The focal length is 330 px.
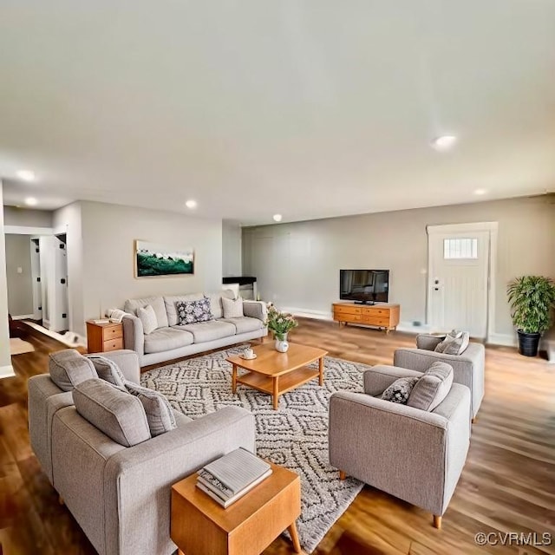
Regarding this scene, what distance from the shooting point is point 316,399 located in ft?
11.2

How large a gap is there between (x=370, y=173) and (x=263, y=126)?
5.60 feet

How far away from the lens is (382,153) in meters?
3.04

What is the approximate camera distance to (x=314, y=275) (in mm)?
8078

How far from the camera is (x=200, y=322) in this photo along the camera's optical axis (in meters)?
5.37

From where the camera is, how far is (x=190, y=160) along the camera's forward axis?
10.6 feet

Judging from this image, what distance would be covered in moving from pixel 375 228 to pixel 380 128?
469cm

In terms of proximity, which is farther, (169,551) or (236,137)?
(236,137)

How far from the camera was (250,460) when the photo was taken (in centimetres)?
156

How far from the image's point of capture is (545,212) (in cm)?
511

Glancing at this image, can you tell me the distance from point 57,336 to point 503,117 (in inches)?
280

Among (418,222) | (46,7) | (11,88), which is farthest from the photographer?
(418,222)

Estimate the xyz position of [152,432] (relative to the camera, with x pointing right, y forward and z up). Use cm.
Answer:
(-63, 166, -78)

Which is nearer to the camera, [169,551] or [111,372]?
[169,551]

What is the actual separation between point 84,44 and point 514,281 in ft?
20.5

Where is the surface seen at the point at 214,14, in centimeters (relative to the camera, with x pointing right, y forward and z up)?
(-25, 133, 106)

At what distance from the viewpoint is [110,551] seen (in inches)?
54.0

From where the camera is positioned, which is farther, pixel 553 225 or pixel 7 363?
pixel 553 225

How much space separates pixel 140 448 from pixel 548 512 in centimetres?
230

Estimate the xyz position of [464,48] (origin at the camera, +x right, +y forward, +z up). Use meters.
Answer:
(0.89, 1.56, 1.08)

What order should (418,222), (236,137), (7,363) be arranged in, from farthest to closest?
(418,222) > (7,363) > (236,137)

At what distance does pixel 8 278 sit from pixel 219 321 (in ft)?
18.9

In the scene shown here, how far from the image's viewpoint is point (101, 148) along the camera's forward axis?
2.87 meters
